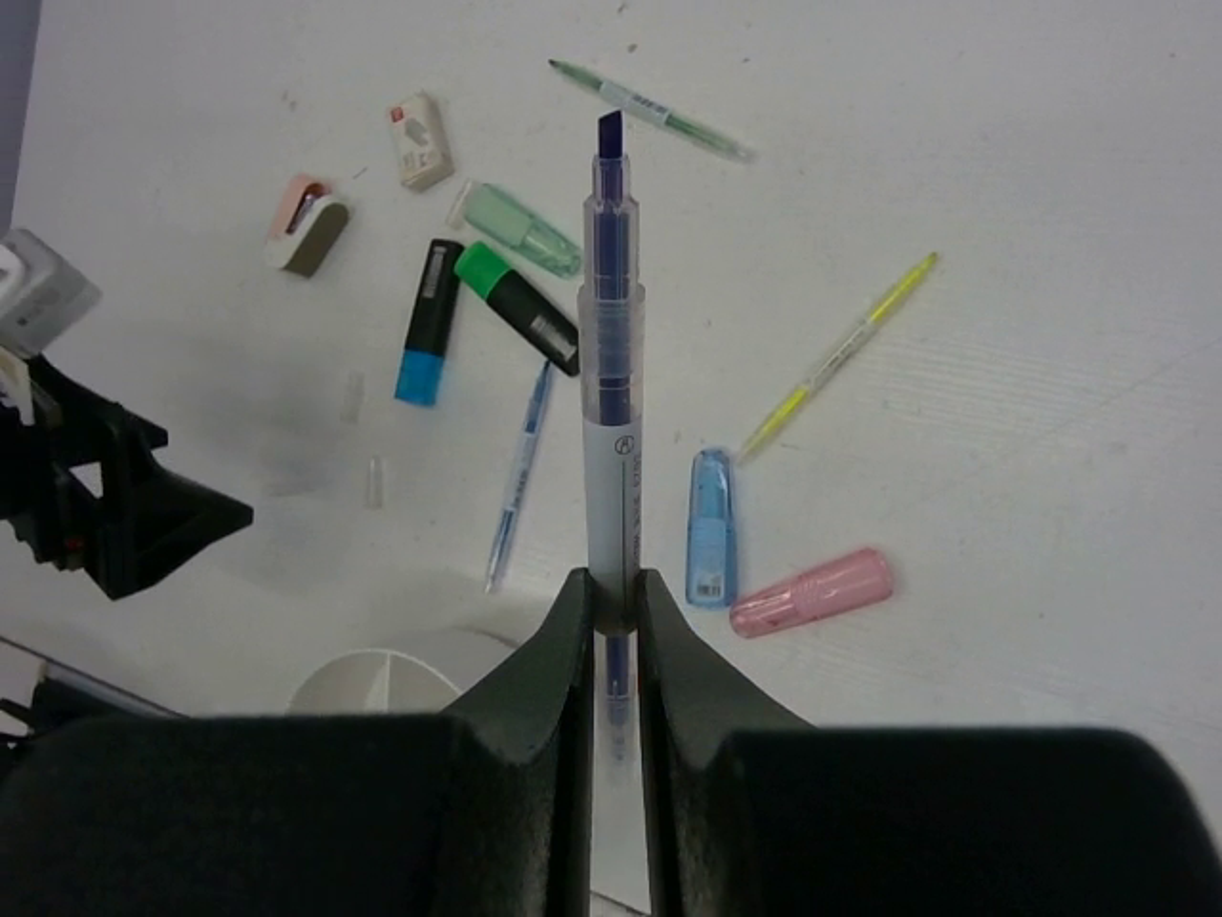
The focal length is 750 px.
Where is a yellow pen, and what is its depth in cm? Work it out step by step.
Position in the image: (909, 281)
Opposite edges: (735, 462), (937, 253)
Size in pixels = √((937 - 735)² + (462 - 253)²) = 291 px
True size ≈ 14.7 cm
Distance = focal length · true size / size in pixels = 750 · 14.7 / 291 = 37.9 cm
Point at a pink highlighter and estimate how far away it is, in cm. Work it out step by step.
Position in the image: (854, 581)
Opposite edges: (730, 622), (888, 569)
Size in pixels = √((888 - 730)² + (622 - 569)²) = 167 px
True size ≈ 8.6 cm
Distance = focal length · true size / size in pixels = 750 · 8.6 / 167 = 38.6 cm
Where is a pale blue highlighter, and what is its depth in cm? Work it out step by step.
Position in the image: (711, 505)
Opposite edges: (712, 449), (712, 608)
Size in pixels = 608 - 449 = 159 px
True size ≈ 8.5 cm
Distance = focal length · true size / size in pixels = 750 · 8.5 / 159 = 40.1 cm
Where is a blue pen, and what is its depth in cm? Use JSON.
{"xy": [537, 409], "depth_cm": 45.3}
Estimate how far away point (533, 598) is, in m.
0.454
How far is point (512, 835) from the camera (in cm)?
5.1
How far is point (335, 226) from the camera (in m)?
0.507
